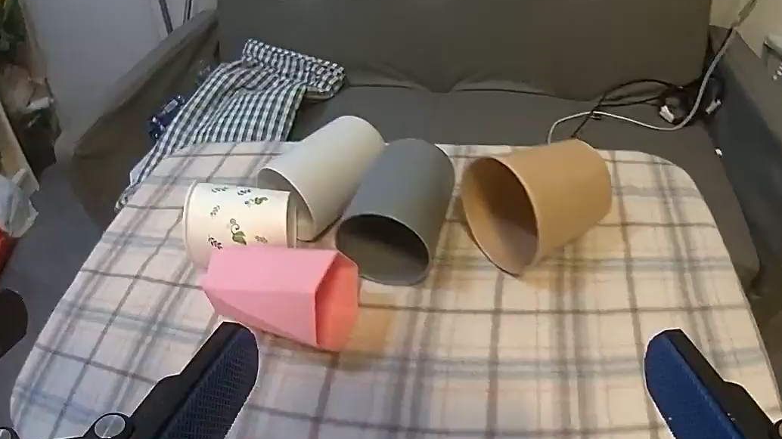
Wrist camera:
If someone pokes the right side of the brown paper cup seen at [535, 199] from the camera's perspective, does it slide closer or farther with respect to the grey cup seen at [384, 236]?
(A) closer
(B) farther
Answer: (A) closer
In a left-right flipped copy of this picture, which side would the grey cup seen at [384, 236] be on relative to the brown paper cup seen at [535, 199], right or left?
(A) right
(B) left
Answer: (A) right
